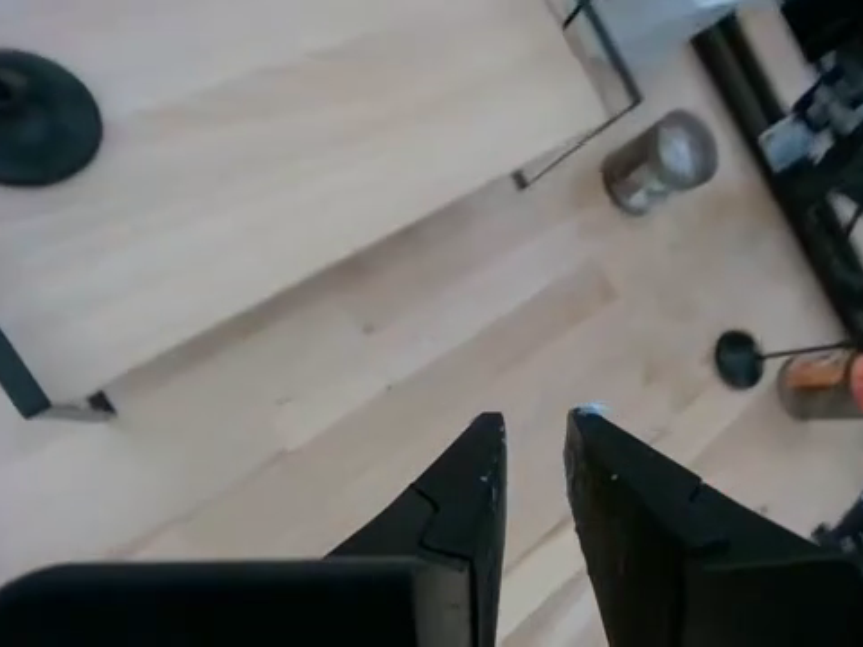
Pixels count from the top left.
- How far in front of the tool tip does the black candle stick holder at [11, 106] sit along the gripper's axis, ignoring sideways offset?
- Approx. 193 mm.
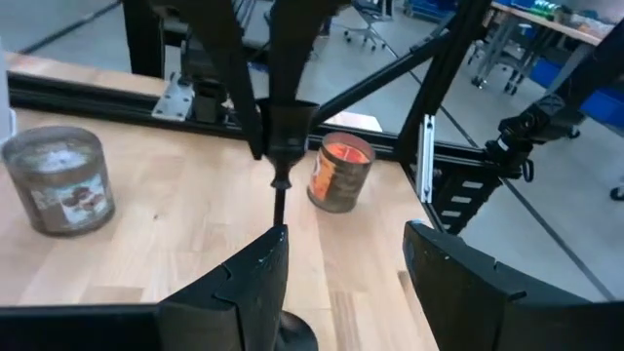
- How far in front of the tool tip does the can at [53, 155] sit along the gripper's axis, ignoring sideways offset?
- Approx. 182 mm.
